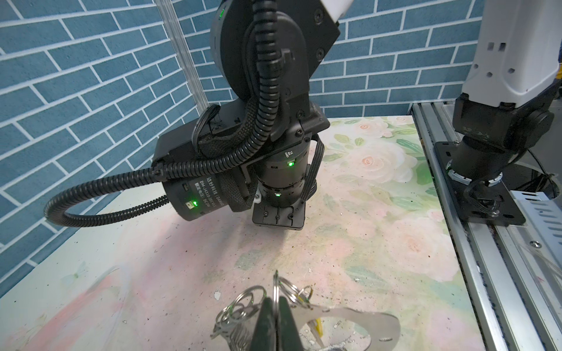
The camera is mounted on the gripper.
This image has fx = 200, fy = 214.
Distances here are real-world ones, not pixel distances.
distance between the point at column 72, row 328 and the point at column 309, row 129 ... 426 mm
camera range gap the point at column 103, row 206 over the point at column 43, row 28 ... 126 mm
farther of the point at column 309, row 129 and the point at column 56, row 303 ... The point at column 56, row 303
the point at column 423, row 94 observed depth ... 538 mm
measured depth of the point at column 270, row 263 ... 305 mm
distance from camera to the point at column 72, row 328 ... 292 mm
